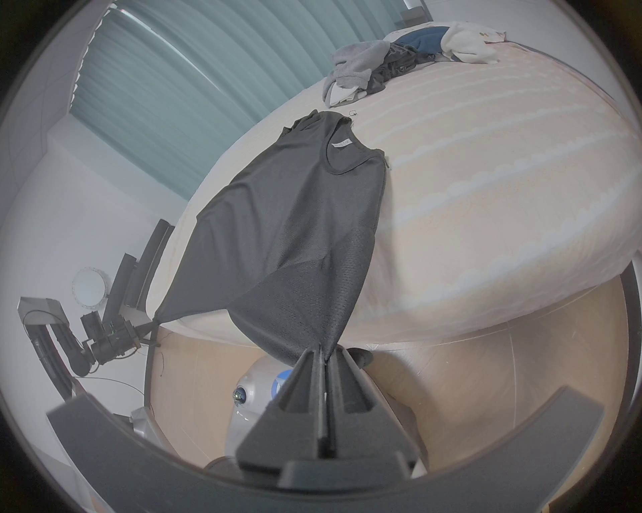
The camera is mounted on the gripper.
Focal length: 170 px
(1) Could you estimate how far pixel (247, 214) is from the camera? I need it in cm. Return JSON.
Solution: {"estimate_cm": 31.7}
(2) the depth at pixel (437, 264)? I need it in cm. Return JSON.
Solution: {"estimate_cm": 12.0}
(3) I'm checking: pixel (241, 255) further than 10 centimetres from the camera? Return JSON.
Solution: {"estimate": true}
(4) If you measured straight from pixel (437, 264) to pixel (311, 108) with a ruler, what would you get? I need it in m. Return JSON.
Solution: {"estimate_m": 0.656}
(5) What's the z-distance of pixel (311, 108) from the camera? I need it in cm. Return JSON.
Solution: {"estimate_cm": 49.3}
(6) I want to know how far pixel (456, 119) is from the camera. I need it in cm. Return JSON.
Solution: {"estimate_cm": 15.9}
